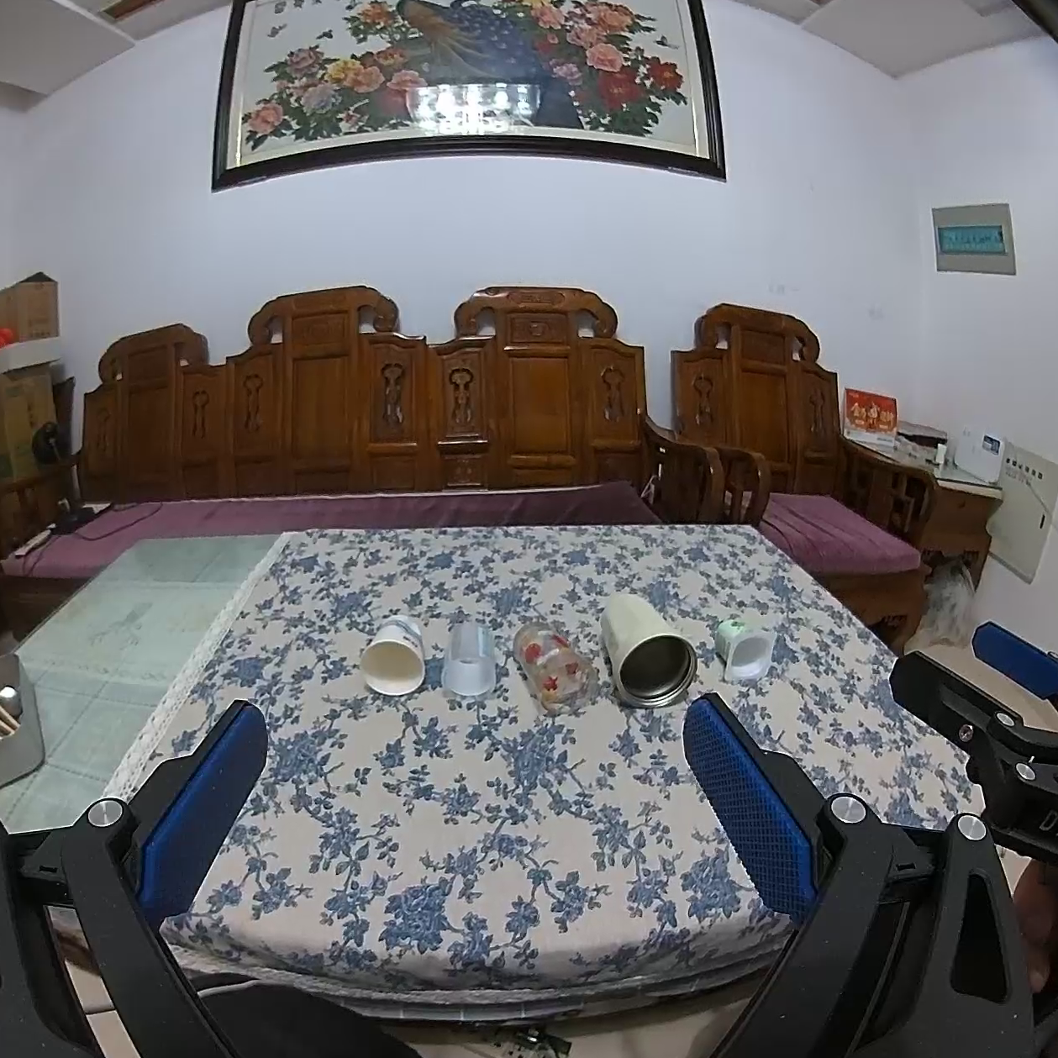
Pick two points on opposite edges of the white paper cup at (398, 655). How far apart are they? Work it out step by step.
Physical size ≈ 6.9 cm
Endpoints: (361, 655), (424, 655)
Size in the image = 424 − 361 = 63 px
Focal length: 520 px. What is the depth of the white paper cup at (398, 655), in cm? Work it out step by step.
Depth = focal length × physical size / size in the image = 520 × 6.9 / 63 = 57.0 cm
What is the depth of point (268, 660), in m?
0.610
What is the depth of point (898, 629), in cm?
117.7
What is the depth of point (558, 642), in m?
0.547
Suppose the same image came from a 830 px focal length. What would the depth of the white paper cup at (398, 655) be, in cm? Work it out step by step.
Depth = focal length × physical size / size in the image = 830 × 6.9 / 63 = 90.9 cm
